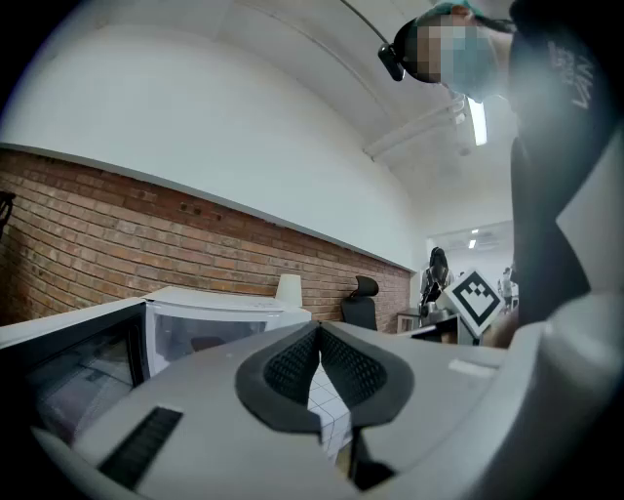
How far is the microwave near (211, 318) away from point (417, 210)? I'd say 3448 mm.
Looking at this photo, what's the depth of the microwave near (211, 318)? Depth: 283 mm.
Figure out whether point (417, 210) or point (241, 236) is nearer the camera. Should be point (241, 236).
